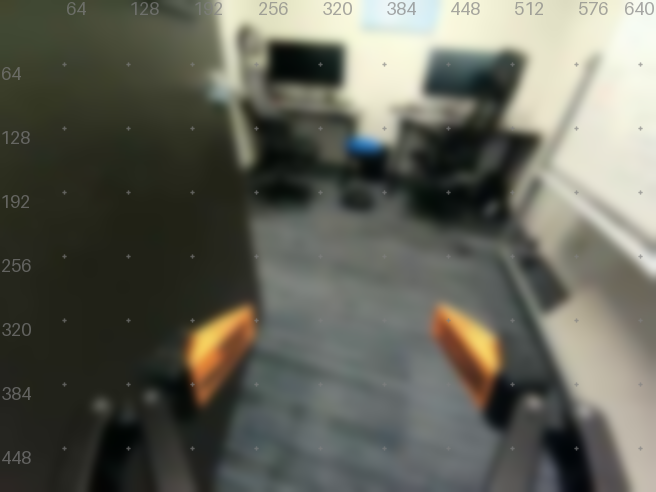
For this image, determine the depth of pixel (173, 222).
~1.6 ft
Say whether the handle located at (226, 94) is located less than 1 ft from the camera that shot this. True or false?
false
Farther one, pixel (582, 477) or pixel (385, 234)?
pixel (385, 234)
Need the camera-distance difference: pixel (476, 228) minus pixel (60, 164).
~6.5 ft
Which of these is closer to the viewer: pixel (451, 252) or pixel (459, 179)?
pixel (451, 252)
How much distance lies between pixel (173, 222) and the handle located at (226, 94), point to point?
~1.2 ft
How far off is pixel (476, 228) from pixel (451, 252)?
~1.9 ft
